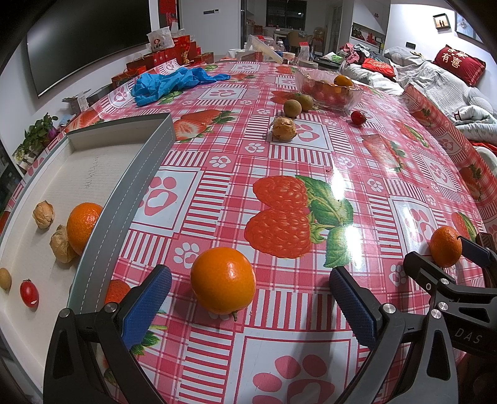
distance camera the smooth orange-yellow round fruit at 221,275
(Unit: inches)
3.3 inches.
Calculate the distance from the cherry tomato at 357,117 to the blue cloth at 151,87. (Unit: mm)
401 millimetres.
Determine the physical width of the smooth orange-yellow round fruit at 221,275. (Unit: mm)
32 millimetres.
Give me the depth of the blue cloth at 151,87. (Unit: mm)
306 millimetres.
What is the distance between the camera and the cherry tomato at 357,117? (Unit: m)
0.232 metres.
